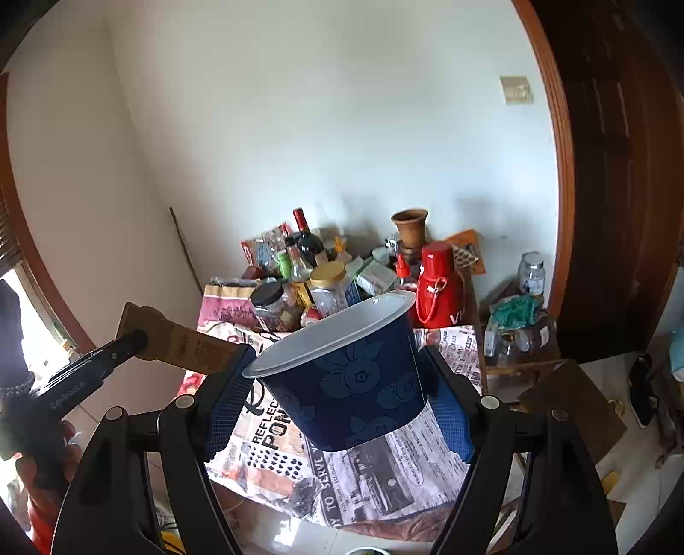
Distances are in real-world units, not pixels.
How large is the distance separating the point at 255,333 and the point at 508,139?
35.44 inches

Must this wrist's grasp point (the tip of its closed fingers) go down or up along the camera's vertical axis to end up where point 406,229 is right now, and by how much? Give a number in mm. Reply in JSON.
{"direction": "up", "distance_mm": 154}

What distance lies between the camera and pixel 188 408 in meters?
0.07

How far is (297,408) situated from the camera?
0.09m

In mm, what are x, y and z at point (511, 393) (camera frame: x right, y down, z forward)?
(774, 489, 886)

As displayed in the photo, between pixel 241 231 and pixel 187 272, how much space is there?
0.41 meters

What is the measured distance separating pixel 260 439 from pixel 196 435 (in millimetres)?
481

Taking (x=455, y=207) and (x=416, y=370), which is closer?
(x=416, y=370)

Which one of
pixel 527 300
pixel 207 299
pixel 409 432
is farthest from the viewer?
pixel 207 299

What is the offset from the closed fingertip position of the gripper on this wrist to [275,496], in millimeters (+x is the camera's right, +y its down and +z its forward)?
(-102, 330, 202)

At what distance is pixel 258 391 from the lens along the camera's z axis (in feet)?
1.84

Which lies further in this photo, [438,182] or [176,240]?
[176,240]

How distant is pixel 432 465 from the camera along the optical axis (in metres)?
0.31

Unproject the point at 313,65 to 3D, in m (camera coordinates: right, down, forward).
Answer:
(-0.059, -0.634, 0.575)

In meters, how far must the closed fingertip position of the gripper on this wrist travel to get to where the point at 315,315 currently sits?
0.56

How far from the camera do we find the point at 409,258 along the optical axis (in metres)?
0.56

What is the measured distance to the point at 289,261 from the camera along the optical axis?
828mm

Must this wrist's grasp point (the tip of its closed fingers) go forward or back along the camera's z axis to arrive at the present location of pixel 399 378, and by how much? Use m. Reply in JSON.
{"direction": "back", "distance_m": 0.042}

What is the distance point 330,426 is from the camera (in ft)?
0.28

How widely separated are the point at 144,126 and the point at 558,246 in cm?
173.3

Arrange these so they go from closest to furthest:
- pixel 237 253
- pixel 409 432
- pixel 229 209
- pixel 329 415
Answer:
pixel 329 415
pixel 409 432
pixel 229 209
pixel 237 253

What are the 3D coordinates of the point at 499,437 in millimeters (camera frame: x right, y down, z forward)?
(47, 45, 54)

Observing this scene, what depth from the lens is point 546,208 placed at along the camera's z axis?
0.60 meters

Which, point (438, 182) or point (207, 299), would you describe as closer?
point (438, 182)

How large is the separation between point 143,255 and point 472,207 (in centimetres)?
127.2

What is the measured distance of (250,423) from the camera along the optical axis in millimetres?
487

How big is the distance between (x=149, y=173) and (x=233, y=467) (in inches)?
48.12
